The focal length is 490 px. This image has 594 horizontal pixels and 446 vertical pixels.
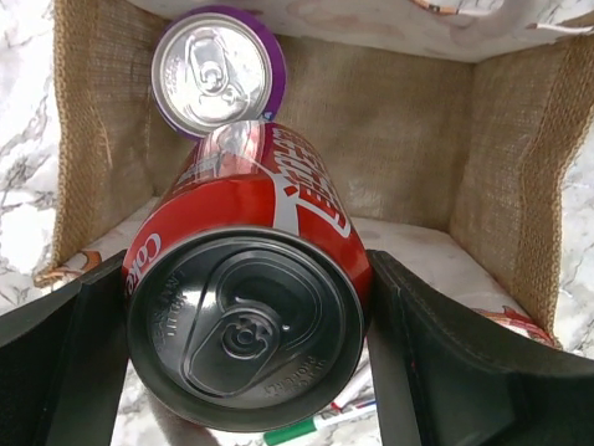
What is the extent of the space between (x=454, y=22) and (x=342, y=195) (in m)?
0.165

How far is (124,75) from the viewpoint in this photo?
23.5 cm

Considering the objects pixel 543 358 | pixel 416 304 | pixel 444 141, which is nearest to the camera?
pixel 543 358

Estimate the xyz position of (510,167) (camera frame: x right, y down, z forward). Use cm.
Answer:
(9.6, -2.5, 22.3)

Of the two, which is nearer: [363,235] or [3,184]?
[363,235]

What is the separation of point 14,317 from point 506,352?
0.285 ft

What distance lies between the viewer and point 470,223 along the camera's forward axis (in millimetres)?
280

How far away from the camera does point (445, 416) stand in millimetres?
75

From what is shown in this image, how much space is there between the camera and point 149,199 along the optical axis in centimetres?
31.0

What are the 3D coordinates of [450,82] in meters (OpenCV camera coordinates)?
(0.100, -0.092, 0.319)

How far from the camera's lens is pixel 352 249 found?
122 millimetres

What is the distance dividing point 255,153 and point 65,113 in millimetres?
84

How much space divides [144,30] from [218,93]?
7.4 cm

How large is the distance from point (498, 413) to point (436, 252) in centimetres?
22.8

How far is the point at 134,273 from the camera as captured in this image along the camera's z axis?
11.8cm

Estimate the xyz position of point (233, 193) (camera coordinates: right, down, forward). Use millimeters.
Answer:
(-16, -7, 119)

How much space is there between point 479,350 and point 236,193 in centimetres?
6.6

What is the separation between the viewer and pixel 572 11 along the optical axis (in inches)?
12.15

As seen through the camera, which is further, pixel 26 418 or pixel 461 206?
pixel 461 206

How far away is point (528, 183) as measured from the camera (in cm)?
20.6

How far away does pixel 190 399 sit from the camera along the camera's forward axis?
0.400ft

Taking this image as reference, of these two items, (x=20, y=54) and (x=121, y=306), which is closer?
(x=121, y=306)

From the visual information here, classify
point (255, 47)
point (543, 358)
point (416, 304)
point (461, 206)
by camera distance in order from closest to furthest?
point (543, 358), point (416, 304), point (255, 47), point (461, 206)
